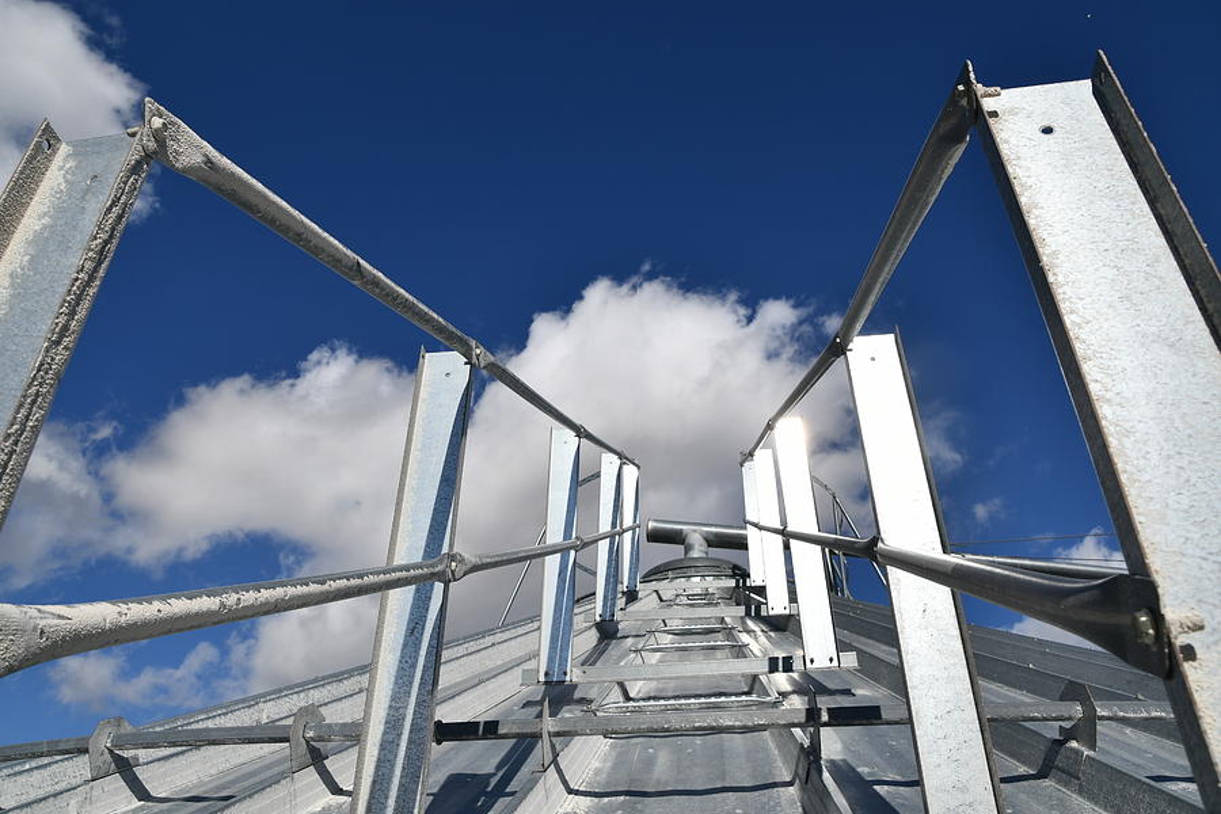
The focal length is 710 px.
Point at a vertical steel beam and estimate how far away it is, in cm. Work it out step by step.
Pixel: (558, 563)
Edge pixels: (555, 680), (563, 430)
Size in the image = √((563 - 555)² + (680 - 430)²) = 250 px
True size ≈ 96.0 cm
Depth = focal length · true size / size in the image = 710 · 96.0 / 250 = 272.6 cm
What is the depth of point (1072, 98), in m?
0.847
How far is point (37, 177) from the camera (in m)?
0.734
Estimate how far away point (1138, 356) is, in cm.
74.1
